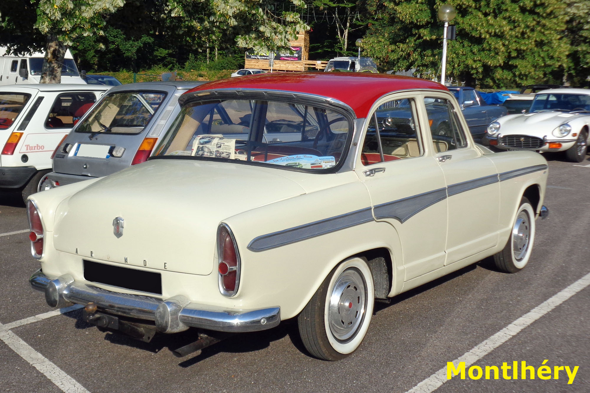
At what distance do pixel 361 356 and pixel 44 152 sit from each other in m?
5.86

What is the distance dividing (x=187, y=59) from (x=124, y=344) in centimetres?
5249

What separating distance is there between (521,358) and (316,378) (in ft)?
4.37

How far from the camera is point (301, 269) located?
130 inches

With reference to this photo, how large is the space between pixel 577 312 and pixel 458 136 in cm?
163

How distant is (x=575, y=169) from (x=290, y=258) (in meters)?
11.1

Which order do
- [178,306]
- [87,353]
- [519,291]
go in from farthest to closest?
[519,291]
[87,353]
[178,306]

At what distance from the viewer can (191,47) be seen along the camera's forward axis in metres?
15.2

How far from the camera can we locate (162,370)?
362cm

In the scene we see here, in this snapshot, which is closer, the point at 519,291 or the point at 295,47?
the point at 519,291

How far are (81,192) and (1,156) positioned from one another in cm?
476

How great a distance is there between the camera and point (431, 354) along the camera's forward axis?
3.86m

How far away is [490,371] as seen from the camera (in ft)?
12.0

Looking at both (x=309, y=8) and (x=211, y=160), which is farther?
(x=309, y=8)

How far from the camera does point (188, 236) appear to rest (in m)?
3.18

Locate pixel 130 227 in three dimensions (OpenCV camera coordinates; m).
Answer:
(-0.90, 0.17, 3.34)

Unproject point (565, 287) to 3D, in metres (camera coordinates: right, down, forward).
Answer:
(2.32, 0.78, 5.21)

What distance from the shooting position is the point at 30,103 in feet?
26.4

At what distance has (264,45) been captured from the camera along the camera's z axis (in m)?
14.4

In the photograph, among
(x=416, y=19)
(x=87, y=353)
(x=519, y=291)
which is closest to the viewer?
(x=87, y=353)

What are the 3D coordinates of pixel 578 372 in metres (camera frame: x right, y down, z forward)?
(1.69, 1.06, 3.64)

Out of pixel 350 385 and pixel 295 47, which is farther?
pixel 295 47

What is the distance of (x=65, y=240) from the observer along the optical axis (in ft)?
11.9
